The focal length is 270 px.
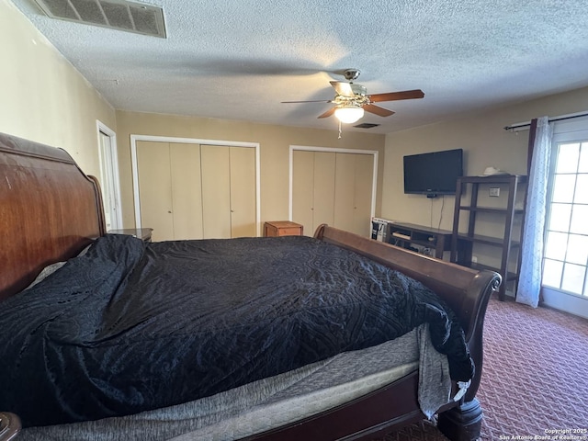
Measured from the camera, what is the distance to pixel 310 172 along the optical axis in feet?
16.3

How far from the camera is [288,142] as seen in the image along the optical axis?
473 centimetres

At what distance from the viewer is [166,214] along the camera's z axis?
4.23 metres

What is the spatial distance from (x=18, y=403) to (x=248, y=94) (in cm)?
300

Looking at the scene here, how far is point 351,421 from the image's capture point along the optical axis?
123 centimetres

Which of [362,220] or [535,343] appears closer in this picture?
[535,343]

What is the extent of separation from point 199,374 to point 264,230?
3784 millimetres

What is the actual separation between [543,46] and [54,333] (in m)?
3.21

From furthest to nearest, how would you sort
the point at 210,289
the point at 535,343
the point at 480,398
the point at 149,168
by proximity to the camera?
the point at 149,168 → the point at 535,343 → the point at 480,398 → the point at 210,289

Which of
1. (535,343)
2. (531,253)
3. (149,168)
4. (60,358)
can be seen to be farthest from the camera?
(149,168)

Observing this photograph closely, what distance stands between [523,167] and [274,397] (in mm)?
3817

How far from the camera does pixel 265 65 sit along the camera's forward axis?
7.68 feet

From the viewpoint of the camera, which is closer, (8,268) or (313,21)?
(8,268)

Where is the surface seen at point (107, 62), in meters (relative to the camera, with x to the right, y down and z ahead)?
(-1.56, -1.32, 2.30)

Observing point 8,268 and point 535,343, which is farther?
point 535,343

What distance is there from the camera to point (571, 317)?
113 inches

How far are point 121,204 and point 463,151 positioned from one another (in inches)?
196

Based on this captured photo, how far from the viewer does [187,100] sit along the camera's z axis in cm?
333

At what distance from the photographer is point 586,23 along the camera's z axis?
169cm

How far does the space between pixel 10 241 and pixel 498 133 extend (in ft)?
15.3

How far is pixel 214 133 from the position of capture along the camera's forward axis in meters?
4.27

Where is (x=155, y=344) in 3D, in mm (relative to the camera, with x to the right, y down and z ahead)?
(-481, 430, 957)

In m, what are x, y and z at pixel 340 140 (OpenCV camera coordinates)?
(0.85, -1.48, 5.06)
